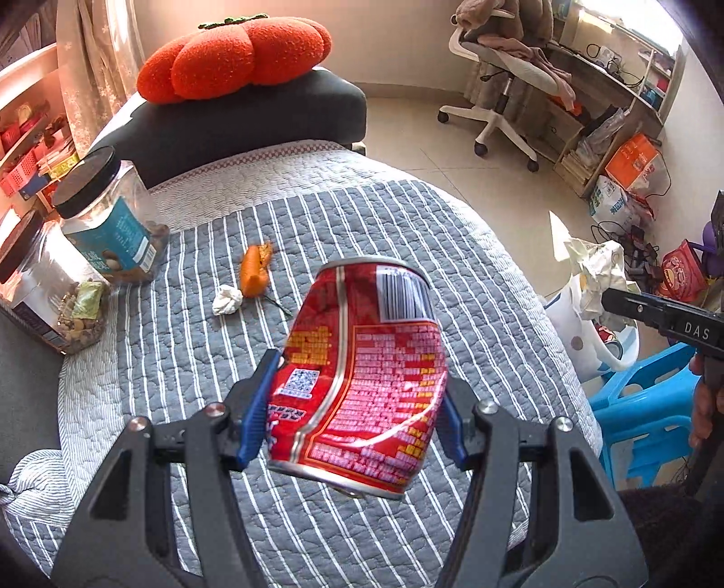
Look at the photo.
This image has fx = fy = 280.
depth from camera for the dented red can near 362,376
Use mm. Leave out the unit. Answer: 90
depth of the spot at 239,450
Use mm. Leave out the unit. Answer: 65
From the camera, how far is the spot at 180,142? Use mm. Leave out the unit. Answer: 359
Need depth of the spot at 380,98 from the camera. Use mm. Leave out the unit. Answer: 1327
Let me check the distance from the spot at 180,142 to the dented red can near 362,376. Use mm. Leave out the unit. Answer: 478
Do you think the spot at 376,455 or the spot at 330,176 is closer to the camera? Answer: spot at 376,455
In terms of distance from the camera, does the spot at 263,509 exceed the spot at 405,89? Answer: Nope
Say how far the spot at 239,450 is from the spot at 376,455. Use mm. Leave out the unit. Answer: 40
